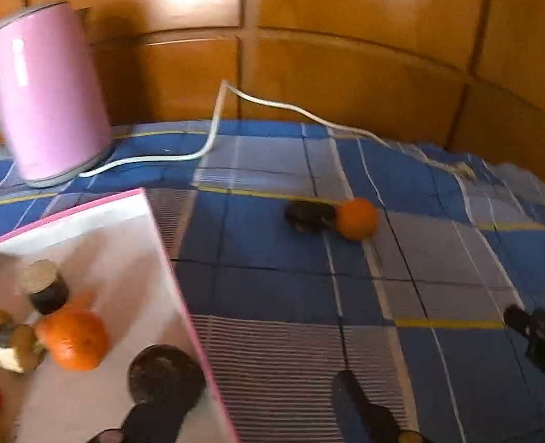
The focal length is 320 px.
(1) Distance of the surface at x=113, y=245 from the lens? (in cm) Use a full sentence.
Solution: From the viewpoint of this photo, the surface at x=113, y=245 is 25.4cm away.
(2) Which sits in front relative to the camera, the surface at x=473, y=85 or the surface at x=489, y=375? Use a full sentence.
Solution: Of the surface at x=473, y=85 and the surface at x=489, y=375, the one in front from the camera's view is the surface at x=489, y=375.
(3) Which is at a greater distance from the camera, the surface at x=260, y=55 or the surface at x=318, y=378? Use a full sentence.
Solution: Measured from the camera, the farther of the surface at x=260, y=55 and the surface at x=318, y=378 is the surface at x=260, y=55.
(4) For the surface at x=107, y=416 and the surface at x=38, y=74, which is farther from the camera? Use a full sentence.
Solution: Given the surface at x=107, y=416 and the surface at x=38, y=74, the farther one from the lens is the surface at x=38, y=74.
(5) I'd like to know the distance between the surface at x=473, y=85 and the surface at x=113, y=245. (in cm) Use a full sentence.
Solution: The real-world distance between the surface at x=473, y=85 and the surface at x=113, y=245 is approximately 61.2cm.
